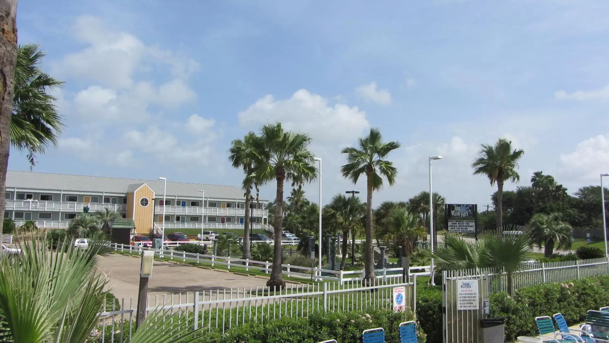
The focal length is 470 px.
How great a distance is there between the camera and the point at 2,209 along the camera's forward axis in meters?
4.15

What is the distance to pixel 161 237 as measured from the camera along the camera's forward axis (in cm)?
5359

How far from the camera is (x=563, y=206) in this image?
69.6m

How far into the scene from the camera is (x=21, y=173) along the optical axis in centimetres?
5622

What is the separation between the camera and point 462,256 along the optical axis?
12.0 metres

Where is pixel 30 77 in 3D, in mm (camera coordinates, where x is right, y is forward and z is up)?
(-5871, 10172, 2004)

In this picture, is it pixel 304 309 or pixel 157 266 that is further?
pixel 157 266

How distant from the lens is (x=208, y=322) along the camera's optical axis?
7.23m

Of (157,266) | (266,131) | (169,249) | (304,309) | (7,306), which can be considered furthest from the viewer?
(169,249)

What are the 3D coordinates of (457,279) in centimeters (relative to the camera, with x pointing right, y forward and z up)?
(315, 979, -223)

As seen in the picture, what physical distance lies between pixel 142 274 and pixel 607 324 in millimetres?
10356

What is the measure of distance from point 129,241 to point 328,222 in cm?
2132

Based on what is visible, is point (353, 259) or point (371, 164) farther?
point (353, 259)

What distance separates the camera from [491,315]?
10.7 meters

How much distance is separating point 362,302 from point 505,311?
156 inches

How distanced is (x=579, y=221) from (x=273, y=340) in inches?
3023

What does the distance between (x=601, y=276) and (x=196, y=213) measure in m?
54.0

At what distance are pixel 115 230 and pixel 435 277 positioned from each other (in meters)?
32.8

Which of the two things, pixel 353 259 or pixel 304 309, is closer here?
pixel 304 309

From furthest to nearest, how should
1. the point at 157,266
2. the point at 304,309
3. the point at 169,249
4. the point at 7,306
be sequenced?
the point at 169,249, the point at 157,266, the point at 304,309, the point at 7,306

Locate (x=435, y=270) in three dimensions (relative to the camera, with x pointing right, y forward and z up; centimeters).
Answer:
(553, 2006, -417)

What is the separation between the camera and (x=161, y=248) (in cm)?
4116

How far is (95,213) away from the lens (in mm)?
48156
